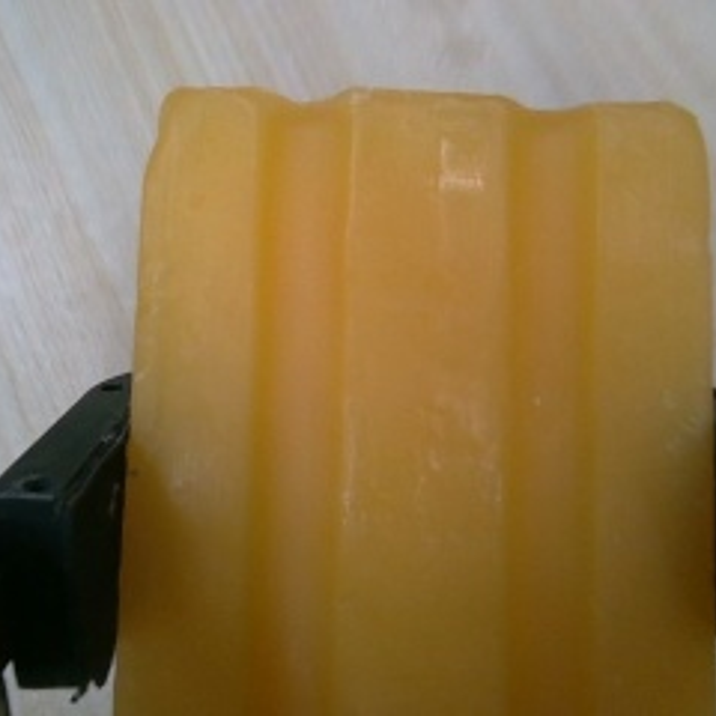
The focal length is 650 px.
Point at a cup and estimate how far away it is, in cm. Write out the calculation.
Pixel: (422, 225)
Edge pixels: (132, 401), (711, 401)
Apparent span = 711 - 132 = 579 px
True span ~ 6.9 cm
Distance = focal length * true span / apparent span = 650 * 6.9 / 579 = 7.7 cm
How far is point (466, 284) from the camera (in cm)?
7.6
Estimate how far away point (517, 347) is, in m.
0.077
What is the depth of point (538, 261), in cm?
7.8
